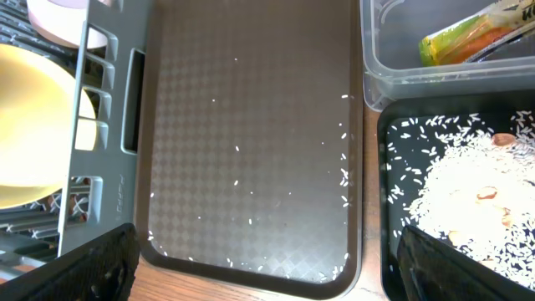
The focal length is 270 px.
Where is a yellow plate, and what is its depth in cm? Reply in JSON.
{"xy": [36, 83], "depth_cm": 33.6}
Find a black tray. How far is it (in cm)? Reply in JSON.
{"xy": [496, 105], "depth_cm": 24.4}
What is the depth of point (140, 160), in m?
0.384
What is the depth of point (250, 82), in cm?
34.2
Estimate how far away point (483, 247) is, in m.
0.241
